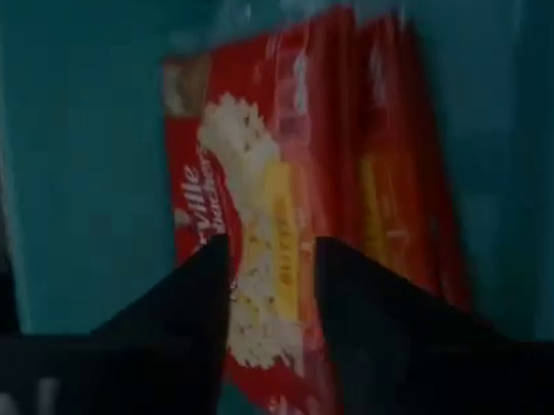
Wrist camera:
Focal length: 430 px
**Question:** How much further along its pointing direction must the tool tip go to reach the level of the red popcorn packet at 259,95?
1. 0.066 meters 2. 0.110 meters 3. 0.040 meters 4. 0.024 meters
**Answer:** 1.

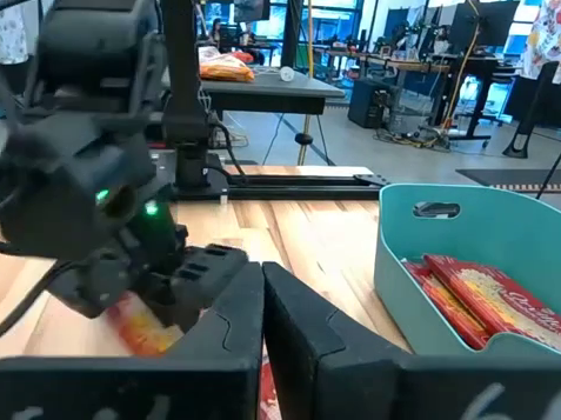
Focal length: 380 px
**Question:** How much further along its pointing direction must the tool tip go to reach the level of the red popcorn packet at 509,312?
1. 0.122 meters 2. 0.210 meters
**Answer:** 2.

